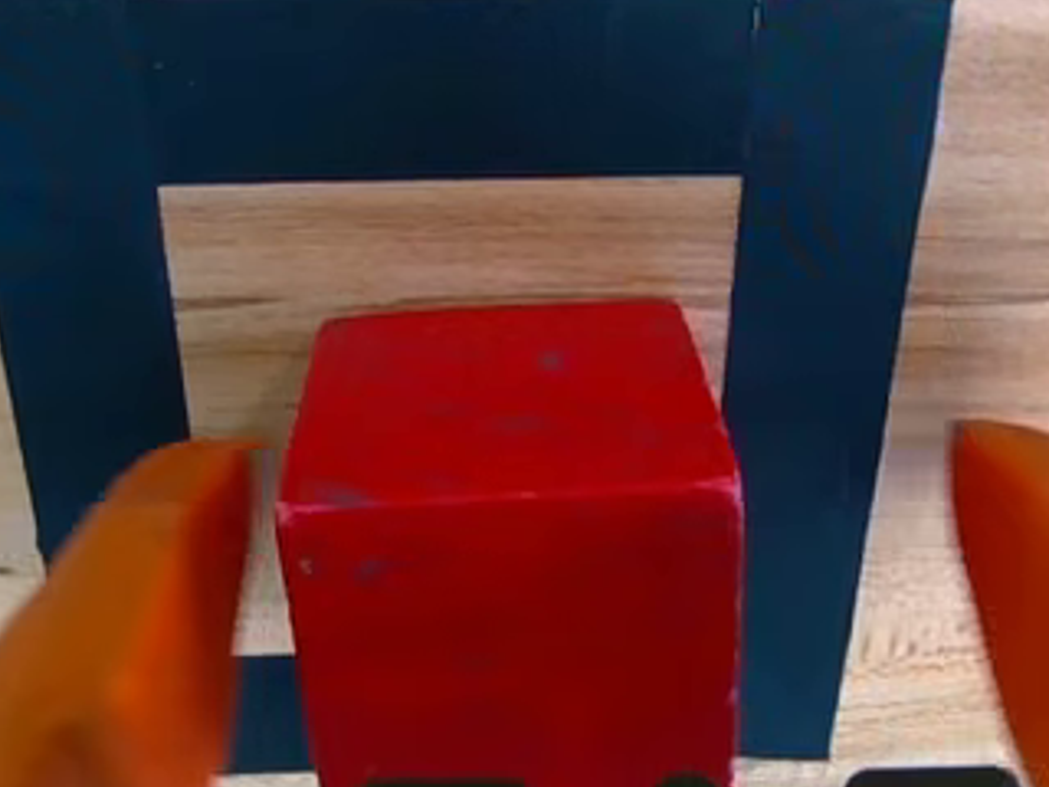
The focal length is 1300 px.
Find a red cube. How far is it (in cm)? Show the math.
Pixel: (506, 503)
Edge pixels: (286, 580), (738, 551)
Size in the image = √((738 - 286)² + (580 - 551)²) = 453 px
Actual size ≈ 3.8 cm
Depth = focal length × actual size / size in the image = 1300 × 3.8 / 453 = 10.9 cm
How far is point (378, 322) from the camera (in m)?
0.142
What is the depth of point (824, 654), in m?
0.169
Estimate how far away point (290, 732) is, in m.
0.171
